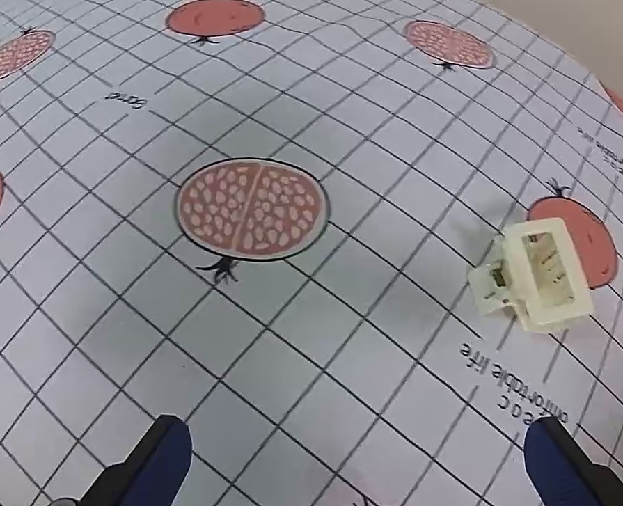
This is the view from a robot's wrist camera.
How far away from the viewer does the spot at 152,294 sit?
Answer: The spot at 152,294 appears at a camera distance of 17.4 centimeters.
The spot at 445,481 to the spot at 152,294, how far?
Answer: A string stretched from the spot at 445,481 to the spot at 152,294 would measure 14.5 centimeters.
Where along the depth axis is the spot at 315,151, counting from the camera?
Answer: From the lens, the spot at 315,151 is about 22.0 centimeters away.
